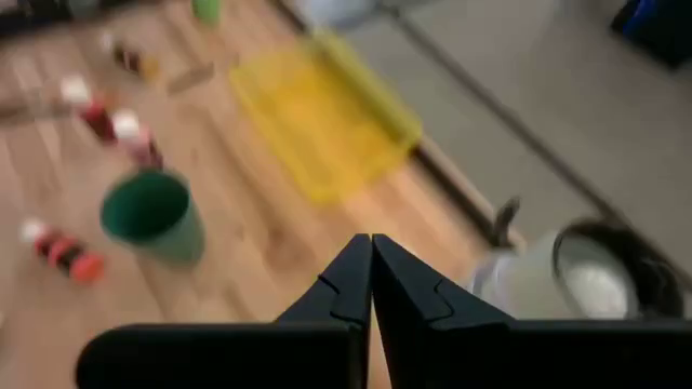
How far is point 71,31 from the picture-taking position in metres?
0.613

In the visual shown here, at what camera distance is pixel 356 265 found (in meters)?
0.082

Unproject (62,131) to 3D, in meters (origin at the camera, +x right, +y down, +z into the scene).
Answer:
(-0.418, -0.089, 0.516)

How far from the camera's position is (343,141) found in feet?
1.833

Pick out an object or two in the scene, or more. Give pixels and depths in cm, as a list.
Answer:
- cup (151, 216): 41.1 cm

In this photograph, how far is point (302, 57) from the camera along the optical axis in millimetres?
587

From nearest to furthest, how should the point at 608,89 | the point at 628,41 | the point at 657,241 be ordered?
the point at 657,241
the point at 608,89
the point at 628,41

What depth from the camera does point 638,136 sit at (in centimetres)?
177.6

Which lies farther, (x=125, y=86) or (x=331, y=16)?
(x=331, y=16)

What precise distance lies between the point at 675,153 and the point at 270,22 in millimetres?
2093

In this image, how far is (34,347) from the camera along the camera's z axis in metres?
0.384

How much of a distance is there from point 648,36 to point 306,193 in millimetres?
2554

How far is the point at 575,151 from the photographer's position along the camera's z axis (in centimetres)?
169.1

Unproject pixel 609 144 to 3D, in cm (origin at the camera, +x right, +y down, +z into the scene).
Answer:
(132.2, -23.6, 173.5)

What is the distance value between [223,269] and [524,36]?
2.281 m

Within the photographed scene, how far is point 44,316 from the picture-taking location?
399 mm

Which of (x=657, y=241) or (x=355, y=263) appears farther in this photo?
(x=657, y=241)

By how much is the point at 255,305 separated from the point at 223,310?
38 mm
